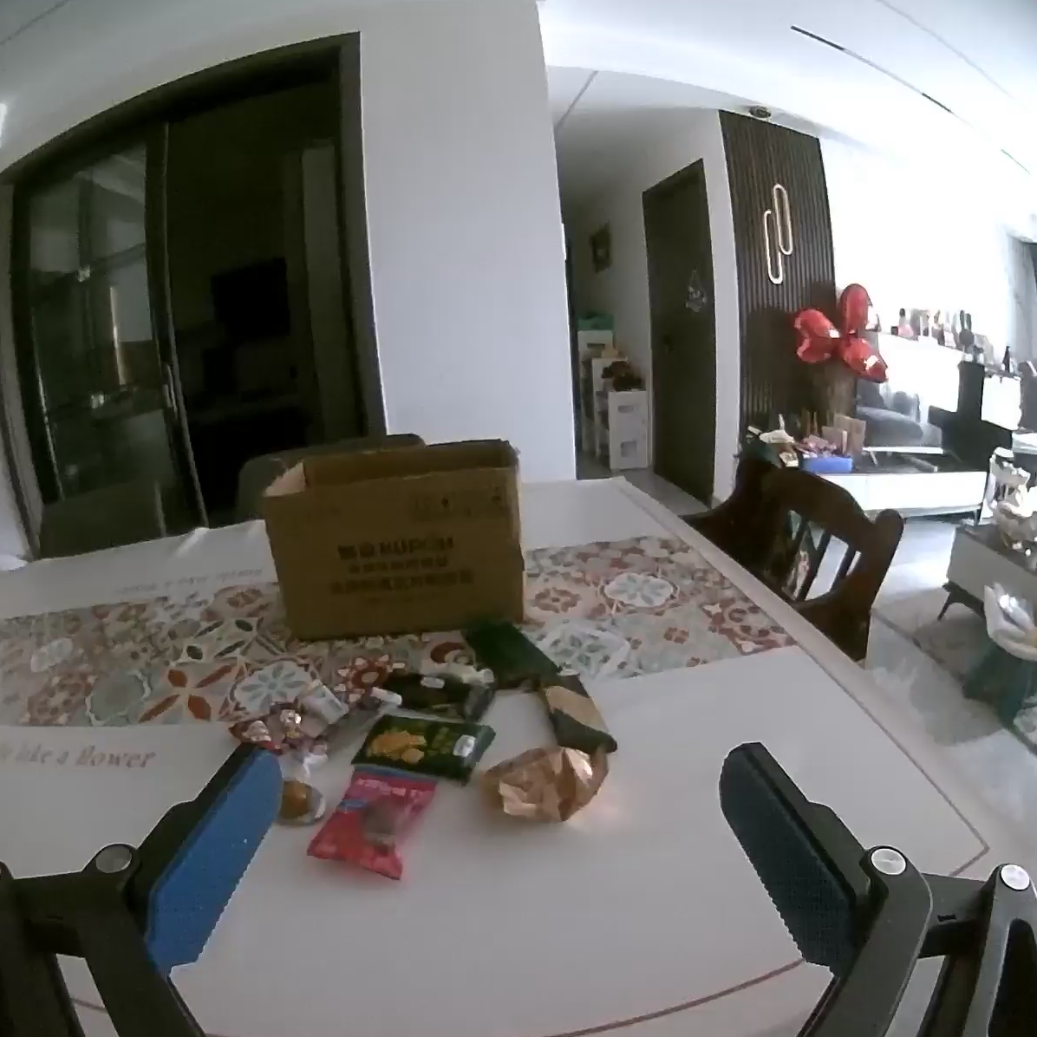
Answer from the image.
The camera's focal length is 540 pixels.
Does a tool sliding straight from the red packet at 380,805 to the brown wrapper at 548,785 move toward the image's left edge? no
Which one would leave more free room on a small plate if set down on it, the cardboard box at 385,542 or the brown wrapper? the brown wrapper
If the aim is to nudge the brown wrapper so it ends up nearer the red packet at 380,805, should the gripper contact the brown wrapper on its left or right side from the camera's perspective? right
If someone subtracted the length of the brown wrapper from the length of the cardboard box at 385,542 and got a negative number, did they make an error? yes
